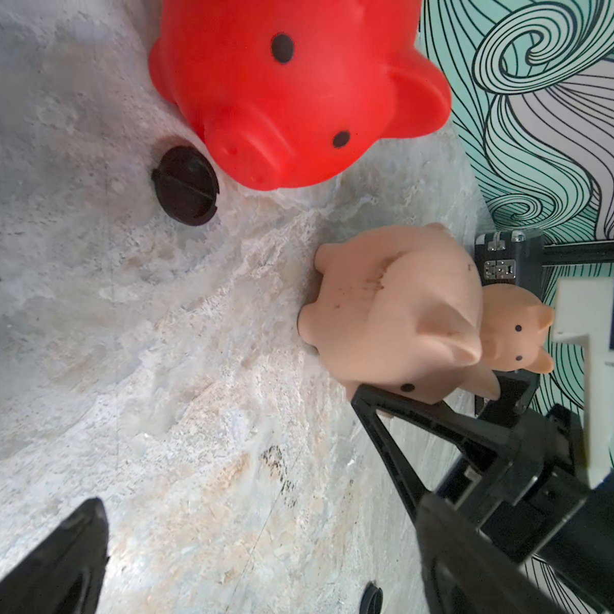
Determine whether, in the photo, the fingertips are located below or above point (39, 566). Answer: The fingertips appear above point (39, 566) in the photo.
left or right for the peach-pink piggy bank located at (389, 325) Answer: My answer: right.
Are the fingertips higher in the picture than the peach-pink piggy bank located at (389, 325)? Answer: No.
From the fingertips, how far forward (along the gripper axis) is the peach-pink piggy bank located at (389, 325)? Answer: 11.6 cm ahead.
